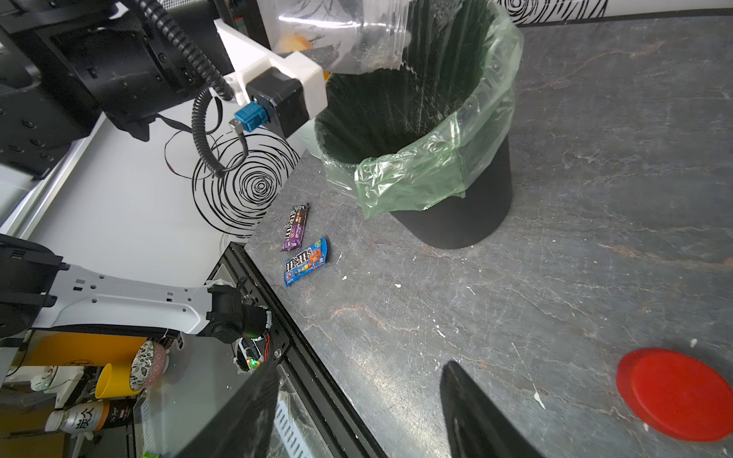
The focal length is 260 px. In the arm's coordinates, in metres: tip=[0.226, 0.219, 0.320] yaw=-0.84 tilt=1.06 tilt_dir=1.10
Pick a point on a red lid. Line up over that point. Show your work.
Red lid: at (660, 377)
Where the gripper would land: (490, 375)
Gap right in the picture ≈ 0.148 m
Gap up in the picture ≈ 0.000 m
Picture right, in the arm's axes = (cos(yaw), sin(yaw)) = (cos(-0.84), sin(-0.84)) = (0.667, -0.745)
Picture up, in the arm's axes = (-sin(yaw), cos(yaw)) = (0.745, 0.667)
Move = gap right * picture right + gap up * picture up = 0.148 * (0.667, -0.745) + 0.000 * (0.745, 0.667) = (0.099, -0.110) m
New position = tip + move = (0.226, 0.219) + (0.099, -0.110) = (0.325, 0.109) m
Length of the move = sqrt(0.099^2 + (-0.110)^2) = 0.148 m
Lined up before moving (within 0.02 m)? 0.148 >= 0.02, so no
